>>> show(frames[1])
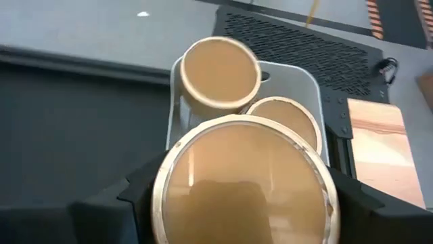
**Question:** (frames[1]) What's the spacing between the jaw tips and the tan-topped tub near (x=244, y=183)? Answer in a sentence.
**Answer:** The tan-topped tub near (x=244, y=183) lies roughly 3.1 cm from the fingertips.

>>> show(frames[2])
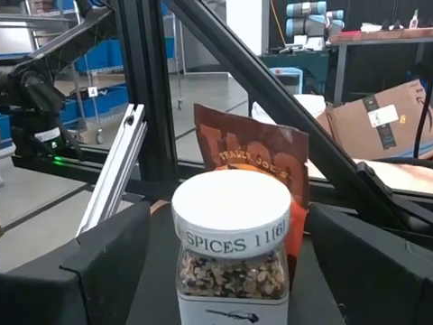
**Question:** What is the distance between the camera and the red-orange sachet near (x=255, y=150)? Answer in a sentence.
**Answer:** Looking through the camera, the red-orange sachet near (x=255, y=150) is about 15.6 cm away.

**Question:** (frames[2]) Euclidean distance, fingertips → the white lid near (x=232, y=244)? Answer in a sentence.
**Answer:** The gap between the jaw tips and the white lid near (x=232, y=244) is about 1.6 cm.

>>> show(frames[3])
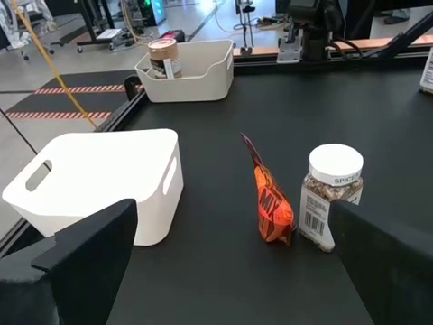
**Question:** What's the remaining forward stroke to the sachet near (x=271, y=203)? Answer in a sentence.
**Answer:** Projected onto the approach axis, the distance from the fingertips to the sachet near (x=271, y=203) comes to 17.3 cm.

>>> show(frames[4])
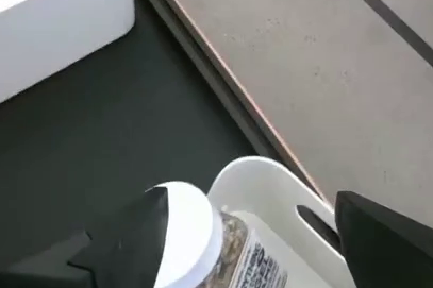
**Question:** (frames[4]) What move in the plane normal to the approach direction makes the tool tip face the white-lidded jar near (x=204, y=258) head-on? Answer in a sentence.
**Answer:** In the plane perpendicular to the gripper's axis, the tool must move to align with the white-lidded jar near (x=204, y=258) by 1.7 cm left and 2.2 cm down.

